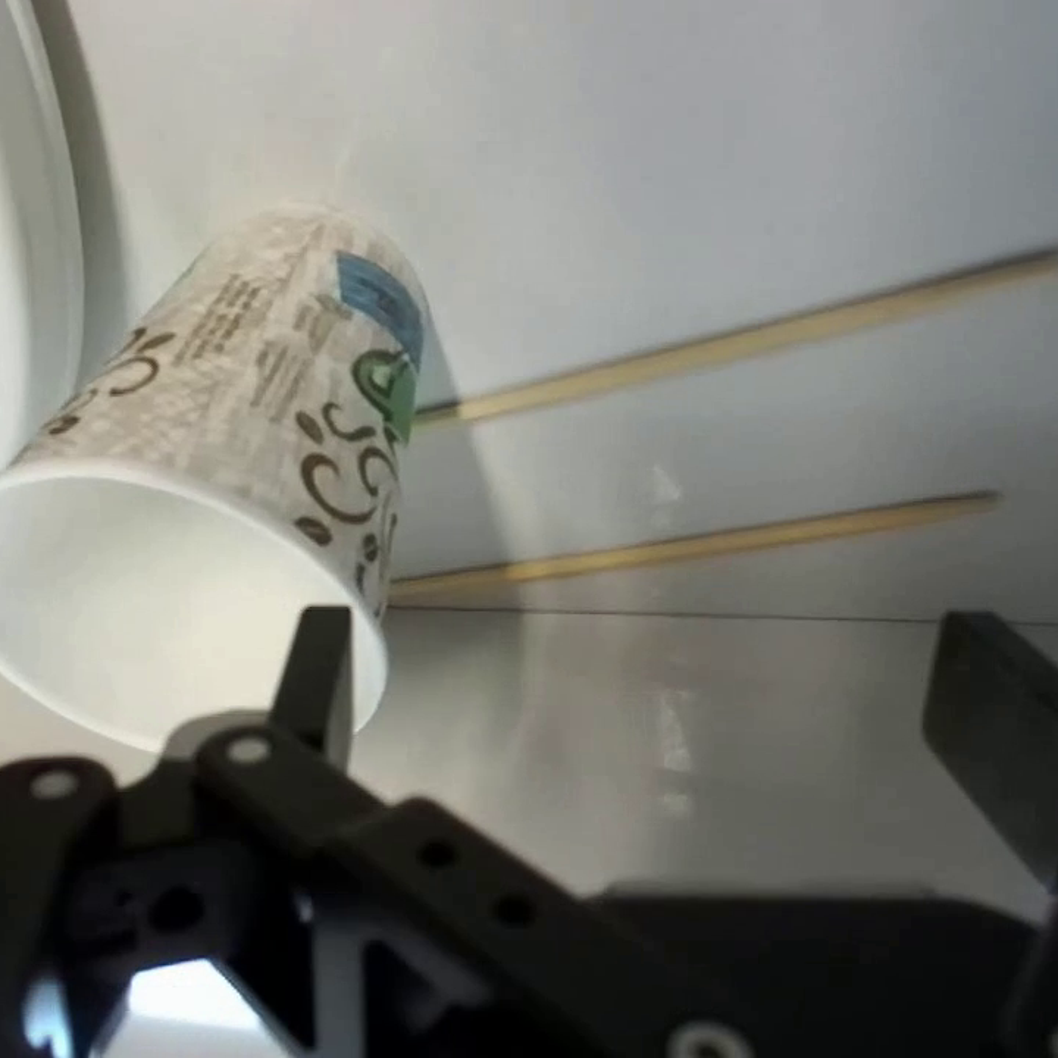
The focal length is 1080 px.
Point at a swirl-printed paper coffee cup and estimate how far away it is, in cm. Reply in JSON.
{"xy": [99, 578], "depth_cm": 23.6}
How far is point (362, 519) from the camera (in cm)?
20.4
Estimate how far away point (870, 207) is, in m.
0.24
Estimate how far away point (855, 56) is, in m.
0.22
